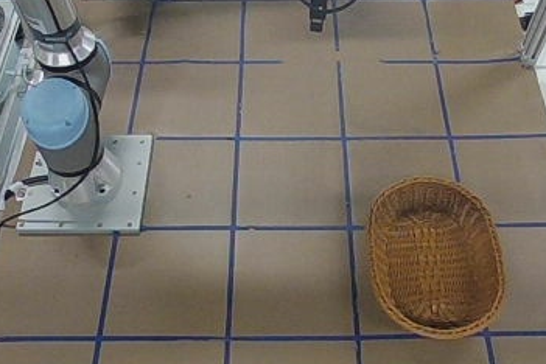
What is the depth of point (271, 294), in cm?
110.7
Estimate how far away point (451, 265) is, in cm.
111.5
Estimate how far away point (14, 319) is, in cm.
108.4
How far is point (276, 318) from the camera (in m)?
1.084
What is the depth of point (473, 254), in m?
1.113
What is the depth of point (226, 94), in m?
1.366
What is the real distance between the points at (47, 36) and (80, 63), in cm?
7.2
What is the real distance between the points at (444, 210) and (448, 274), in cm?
14.7
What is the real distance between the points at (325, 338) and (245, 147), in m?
0.490
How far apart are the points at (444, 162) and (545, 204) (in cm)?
22.8
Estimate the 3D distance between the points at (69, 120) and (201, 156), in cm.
31.9
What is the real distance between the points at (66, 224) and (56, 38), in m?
0.363
